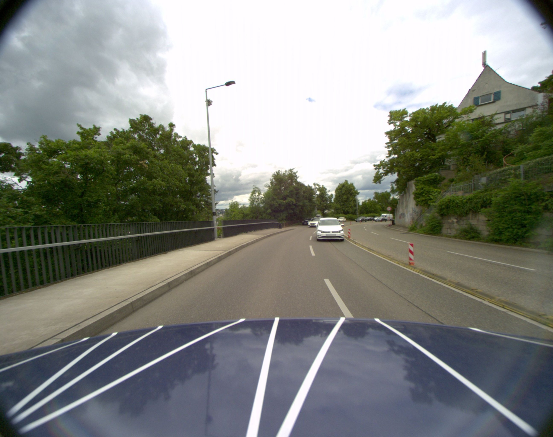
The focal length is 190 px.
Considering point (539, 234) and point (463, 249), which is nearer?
point (539, 234)

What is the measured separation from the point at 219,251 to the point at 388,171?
81.3 ft

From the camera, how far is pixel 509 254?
8430 mm

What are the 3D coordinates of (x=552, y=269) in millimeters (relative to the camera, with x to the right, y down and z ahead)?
(8506, 1512, 6018)

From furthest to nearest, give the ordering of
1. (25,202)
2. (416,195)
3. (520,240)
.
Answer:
(416,195)
(520,240)
(25,202)

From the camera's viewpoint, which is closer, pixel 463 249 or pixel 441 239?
pixel 463 249

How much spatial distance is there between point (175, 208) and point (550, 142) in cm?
2470

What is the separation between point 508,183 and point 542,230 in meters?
2.24

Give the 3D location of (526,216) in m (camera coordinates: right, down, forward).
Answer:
(10.80, -0.18, 8.43)

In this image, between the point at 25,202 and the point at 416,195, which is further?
the point at 416,195

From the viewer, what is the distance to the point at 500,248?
9332mm

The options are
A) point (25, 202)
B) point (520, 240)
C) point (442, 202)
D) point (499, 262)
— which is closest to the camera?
point (25, 202)

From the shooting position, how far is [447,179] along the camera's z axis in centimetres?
1933

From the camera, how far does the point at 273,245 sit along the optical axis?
12.0 metres

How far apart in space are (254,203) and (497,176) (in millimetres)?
27300

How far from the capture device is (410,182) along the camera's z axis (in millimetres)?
25601

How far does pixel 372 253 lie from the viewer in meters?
8.84

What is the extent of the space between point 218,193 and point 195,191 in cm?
670

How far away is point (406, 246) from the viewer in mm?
11324

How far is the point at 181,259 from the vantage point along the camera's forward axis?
7532mm

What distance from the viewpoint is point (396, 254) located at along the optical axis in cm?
885

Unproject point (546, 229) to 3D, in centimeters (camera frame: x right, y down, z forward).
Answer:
(1079, 34, 780)

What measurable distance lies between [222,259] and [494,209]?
42.5ft
